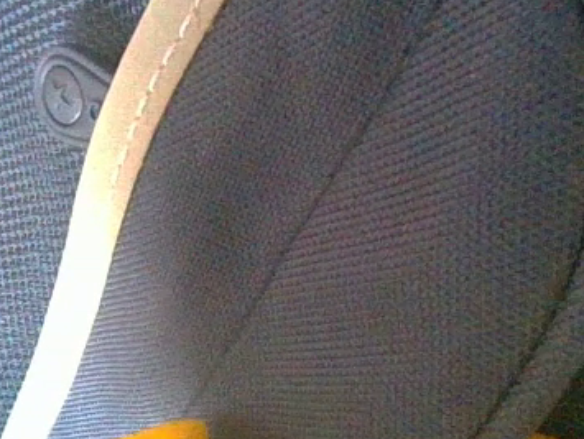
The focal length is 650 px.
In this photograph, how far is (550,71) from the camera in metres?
0.060

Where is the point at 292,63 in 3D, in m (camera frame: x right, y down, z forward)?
(0.000, -0.018, 0.073)

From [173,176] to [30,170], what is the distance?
0.092 feet

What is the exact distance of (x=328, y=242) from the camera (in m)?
0.075

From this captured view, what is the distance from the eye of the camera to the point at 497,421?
0.222ft

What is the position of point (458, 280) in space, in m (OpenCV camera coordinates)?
(0.017, 0.006, 0.067)

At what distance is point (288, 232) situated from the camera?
7.8cm

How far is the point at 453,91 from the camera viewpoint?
6.4 centimetres

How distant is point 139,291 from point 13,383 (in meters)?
0.038

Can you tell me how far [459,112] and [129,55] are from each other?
43mm

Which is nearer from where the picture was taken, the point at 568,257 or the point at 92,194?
the point at 568,257

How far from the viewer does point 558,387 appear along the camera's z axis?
0.216ft

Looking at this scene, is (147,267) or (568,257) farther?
(147,267)

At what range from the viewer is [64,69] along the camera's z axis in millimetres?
89

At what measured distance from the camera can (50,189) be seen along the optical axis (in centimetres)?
9.8

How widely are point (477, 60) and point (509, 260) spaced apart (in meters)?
0.020

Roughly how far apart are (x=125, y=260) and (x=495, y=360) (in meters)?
0.052

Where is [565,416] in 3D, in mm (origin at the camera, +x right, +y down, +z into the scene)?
(33, 24, 77)

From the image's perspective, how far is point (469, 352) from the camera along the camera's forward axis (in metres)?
0.068
